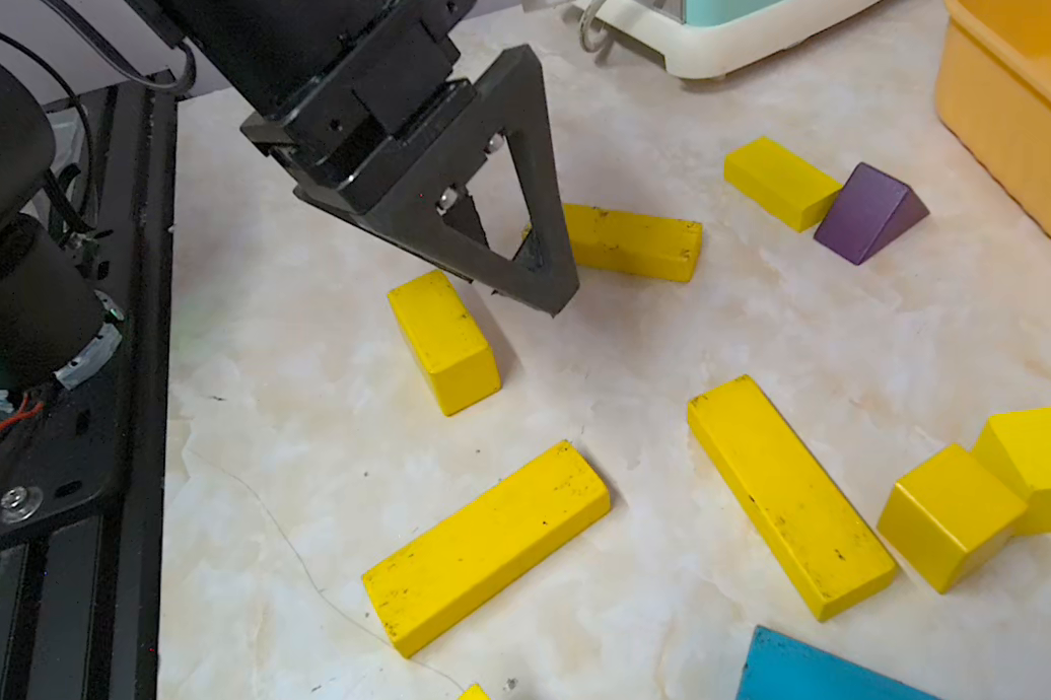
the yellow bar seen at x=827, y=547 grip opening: 0.033 m
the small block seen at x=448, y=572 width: 0.032 m
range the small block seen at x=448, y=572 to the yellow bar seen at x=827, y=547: 0.133 m
